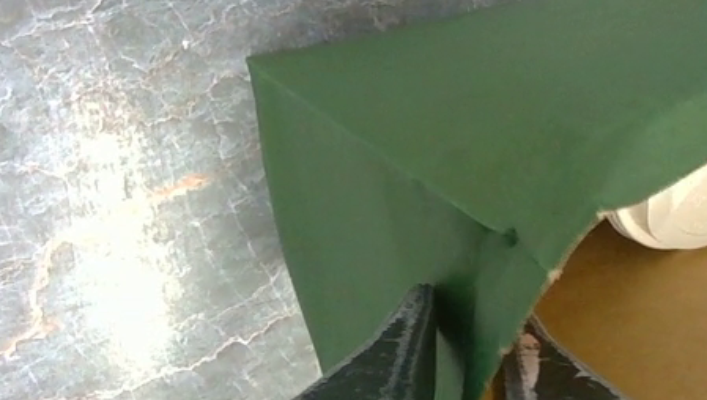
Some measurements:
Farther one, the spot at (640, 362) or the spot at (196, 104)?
the spot at (196, 104)
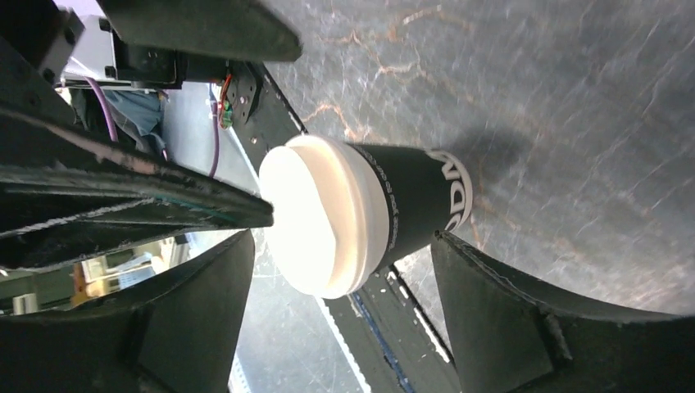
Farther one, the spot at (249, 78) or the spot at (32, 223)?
the spot at (249, 78)
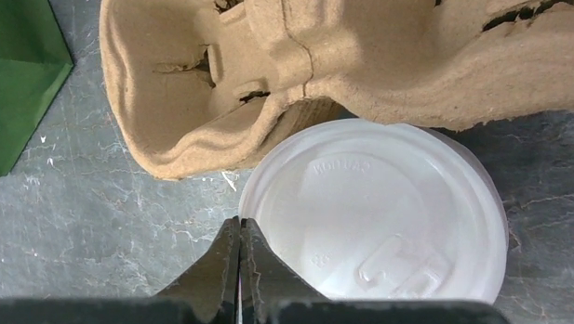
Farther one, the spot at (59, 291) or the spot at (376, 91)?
the spot at (59, 291)
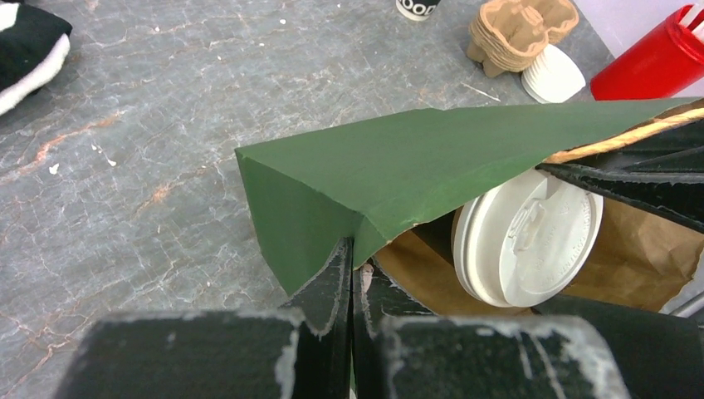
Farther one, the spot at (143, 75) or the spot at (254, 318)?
the spot at (143, 75)
